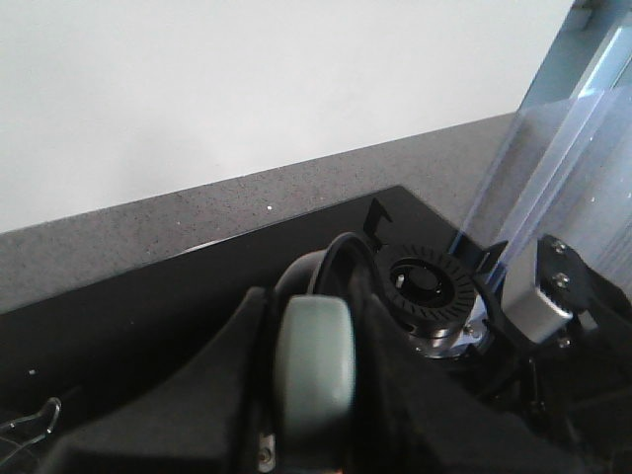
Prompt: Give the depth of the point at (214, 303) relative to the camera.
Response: Maybe 0.477 meters.

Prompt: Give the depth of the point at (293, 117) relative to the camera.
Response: Maybe 0.632 meters.

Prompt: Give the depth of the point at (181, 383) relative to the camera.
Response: Maybe 0.076 meters.

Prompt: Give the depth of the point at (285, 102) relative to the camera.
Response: Maybe 0.607 meters.

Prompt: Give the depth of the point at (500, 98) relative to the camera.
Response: Maybe 0.923 meters.

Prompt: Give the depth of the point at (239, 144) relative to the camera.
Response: Maybe 0.606 meters.

